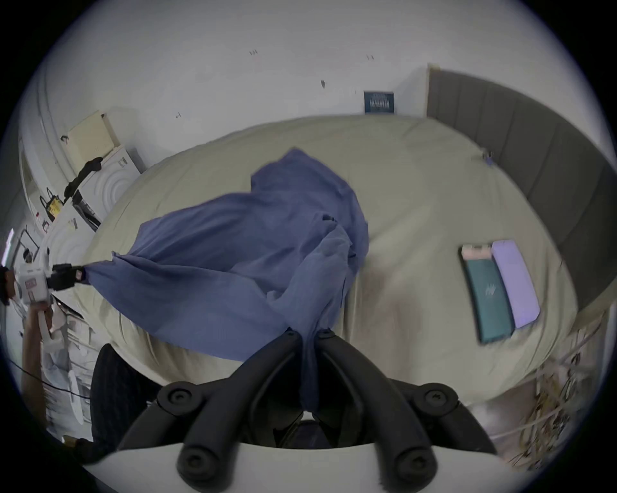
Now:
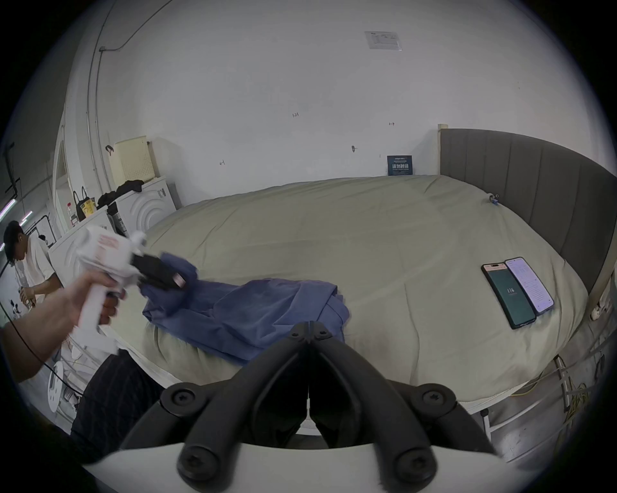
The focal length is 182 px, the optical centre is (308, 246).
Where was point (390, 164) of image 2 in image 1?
[367, 101]
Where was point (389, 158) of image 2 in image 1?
[367, 94]
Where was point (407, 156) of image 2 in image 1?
[389, 93]
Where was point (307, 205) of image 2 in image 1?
[260, 154]
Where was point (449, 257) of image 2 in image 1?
[419, 231]
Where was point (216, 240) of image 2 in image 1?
[165, 212]
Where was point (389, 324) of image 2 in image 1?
hidden
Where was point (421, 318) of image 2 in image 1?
[362, 320]
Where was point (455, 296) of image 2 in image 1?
[415, 292]
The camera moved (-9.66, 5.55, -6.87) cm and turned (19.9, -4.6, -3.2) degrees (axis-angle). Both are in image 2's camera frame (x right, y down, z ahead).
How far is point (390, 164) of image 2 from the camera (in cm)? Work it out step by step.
Same point in image 1: (367, 101)
Lens distortion: too large to triangulate
Depth ≈ 106.2 cm
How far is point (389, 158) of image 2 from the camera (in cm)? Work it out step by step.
Same point in image 1: (367, 94)
Lens distortion: too large to triangulate
Depth ≈ 104.0 cm
